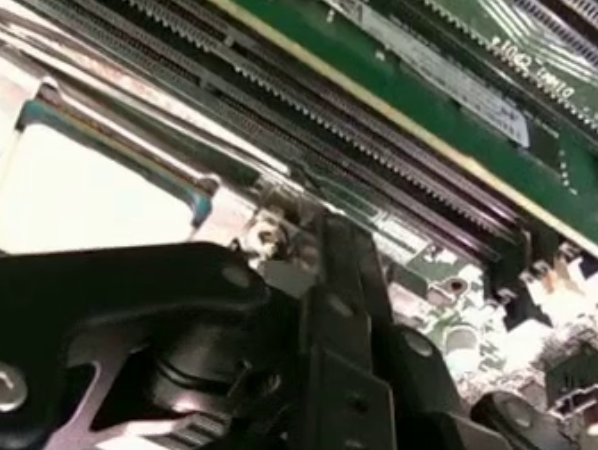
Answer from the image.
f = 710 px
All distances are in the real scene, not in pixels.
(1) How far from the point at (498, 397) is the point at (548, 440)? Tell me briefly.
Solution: Roughly 1.1 cm.
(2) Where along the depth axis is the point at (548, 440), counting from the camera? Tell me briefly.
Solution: It's roughly 11.1 cm from the lens.
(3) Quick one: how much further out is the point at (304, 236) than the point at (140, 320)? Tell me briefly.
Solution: By about 5.0 cm.
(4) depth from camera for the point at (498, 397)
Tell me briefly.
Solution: The point at (498, 397) sits about 11.9 cm away.
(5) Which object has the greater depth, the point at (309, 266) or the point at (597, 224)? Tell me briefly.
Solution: The point at (309, 266) is deeper.
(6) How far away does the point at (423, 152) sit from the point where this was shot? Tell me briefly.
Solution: It's roughly 13.5 cm from the lens.
